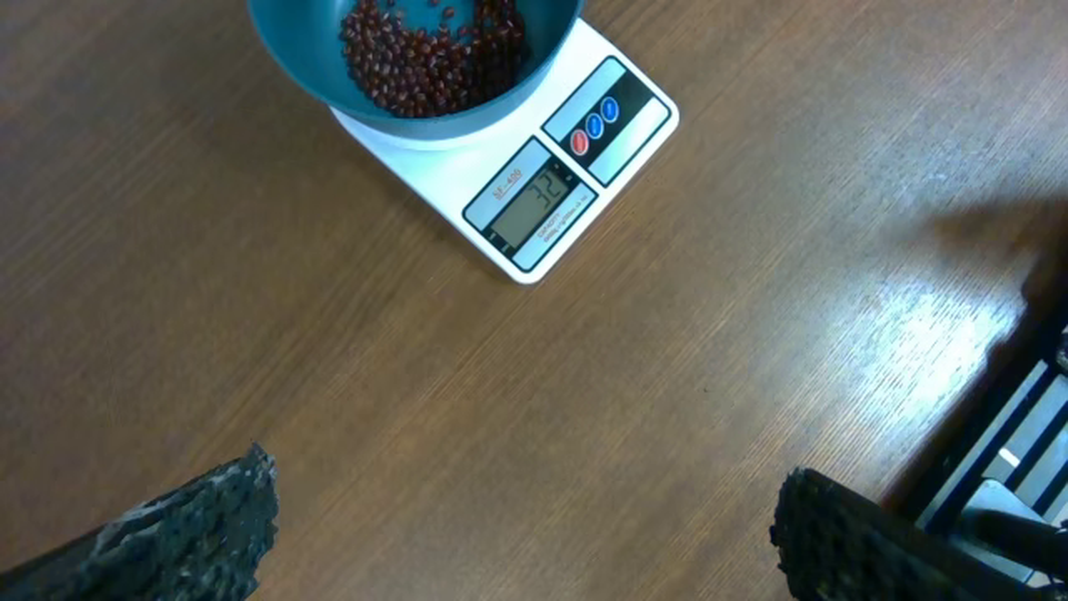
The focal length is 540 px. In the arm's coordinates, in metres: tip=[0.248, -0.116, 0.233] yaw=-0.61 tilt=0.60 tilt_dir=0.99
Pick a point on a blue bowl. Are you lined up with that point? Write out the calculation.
Blue bowl: pixel (297, 24)
Going straight down, the gripper lands at: (538, 413)
Gap right in the picture ≈ -0.133 m
Gap up in the picture ≈ 0.207 m
Picture right, in the arm's axes = (cos(yaw), sin(yaw)) = (cos(-0.61), sin(-0.61)) = (0.820, -0.573)
Picture up, in the arm's axes = (-sin(yaw), cos(yaw)) = (0.573, 0.820)
Move = gap right × picture right + gap up × picture up = -0.133 × (0.820, -0.573) + 0.207 × (0.573, 0.820) = (0.010, 0.246) m
Target = tip + move = (0.248, -0.116) + (0.010, 0.246) = (0.258, 0.130) m
Distance to move = √(0.010² + 0.246²) = 0.246 m
Lined up (within 0.02 m)? 0.246 ≥ 0.02, so no
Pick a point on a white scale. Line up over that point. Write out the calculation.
White scale: pixel (521, 182)
Going straight down, the gripper lands at: (538, 413)
Gap right in the picture ≈ -0.013 m
Gap up in the picture ≈ 0.140 m
Picture right, in the arm's axes = (cos(yaw), sin(yaw)) = (cos(-0.61), sin(-0.61)) = (0.820, -0.573)
Picture up, in the arm's axes = (-sin(yaw), cos(yaw)) = (0.573, 0.820)
Move = gap right × picture right + gap up × picture up = -0.013 × (0.820, -0.573) + 0.140 × (0.573, 0.820) = (0.070, 0.122) m
Target = tip + move = (0.248, -0.116) + (0.070, 0.122) = (0.318, 0.006) m
Distance to move = √(0.070² + 0.122²) = 0.141 m
Lined up before the move (within 0.02 m)? 0.141 ≥ 0.02, so no
